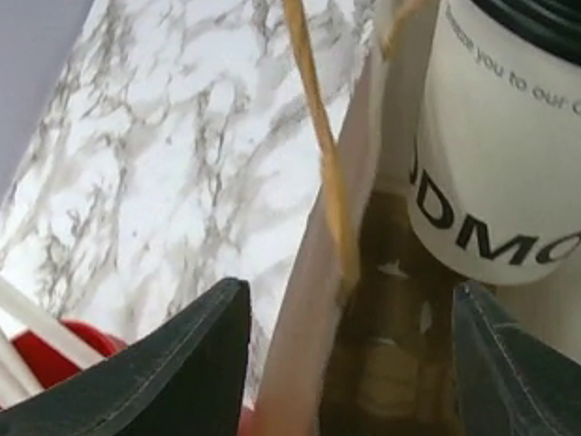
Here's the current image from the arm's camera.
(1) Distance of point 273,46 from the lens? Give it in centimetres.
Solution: 65.6
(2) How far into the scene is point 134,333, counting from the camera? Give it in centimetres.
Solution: 56.8
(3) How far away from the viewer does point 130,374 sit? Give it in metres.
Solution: 0.099
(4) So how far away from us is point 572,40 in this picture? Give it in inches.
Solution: 6.0
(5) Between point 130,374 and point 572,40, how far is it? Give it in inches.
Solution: 4.5
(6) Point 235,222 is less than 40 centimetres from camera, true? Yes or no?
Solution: no
